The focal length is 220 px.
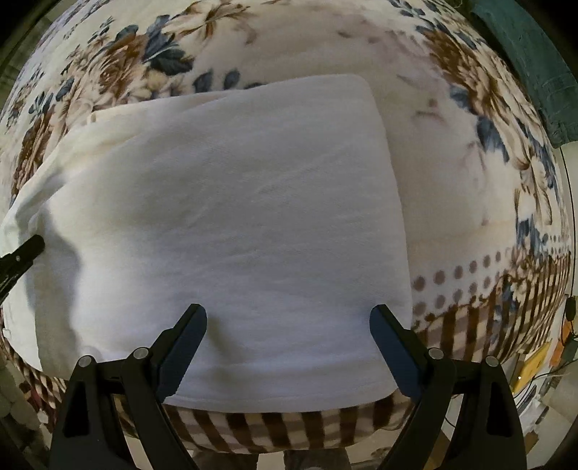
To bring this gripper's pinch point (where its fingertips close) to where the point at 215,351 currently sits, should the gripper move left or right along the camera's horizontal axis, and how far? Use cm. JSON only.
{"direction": "left", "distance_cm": 4.5}

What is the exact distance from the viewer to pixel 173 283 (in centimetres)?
12.0

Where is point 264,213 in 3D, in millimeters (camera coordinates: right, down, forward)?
(-11, -16, 113)

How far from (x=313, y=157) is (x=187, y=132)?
0.080 metres

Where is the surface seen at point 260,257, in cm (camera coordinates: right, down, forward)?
(-1.4, 0.7, 11.5)

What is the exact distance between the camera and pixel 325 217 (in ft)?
0.364

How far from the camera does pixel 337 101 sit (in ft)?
0.356

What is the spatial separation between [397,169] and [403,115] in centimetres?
4.2

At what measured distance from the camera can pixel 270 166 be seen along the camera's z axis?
0.111 meters

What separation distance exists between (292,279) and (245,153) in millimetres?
71

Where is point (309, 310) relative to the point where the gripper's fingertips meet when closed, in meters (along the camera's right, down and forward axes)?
(0.011, -0.001, -0.015)

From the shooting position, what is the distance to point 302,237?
11.2cm

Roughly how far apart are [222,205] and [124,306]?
10.6 cm

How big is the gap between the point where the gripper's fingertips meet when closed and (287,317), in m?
0.015

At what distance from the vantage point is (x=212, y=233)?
11.7cm

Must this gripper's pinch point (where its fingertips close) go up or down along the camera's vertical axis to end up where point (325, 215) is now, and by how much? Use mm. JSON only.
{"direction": "up", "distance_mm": 51}

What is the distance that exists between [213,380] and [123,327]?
80 mm

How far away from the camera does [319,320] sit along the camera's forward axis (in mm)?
114

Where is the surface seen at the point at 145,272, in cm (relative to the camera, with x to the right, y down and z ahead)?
(-9.1, 1.8, 12.1)

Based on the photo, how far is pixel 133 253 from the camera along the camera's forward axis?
0.399 ft

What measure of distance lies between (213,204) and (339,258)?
0.073m

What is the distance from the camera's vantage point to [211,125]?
0.375 ft
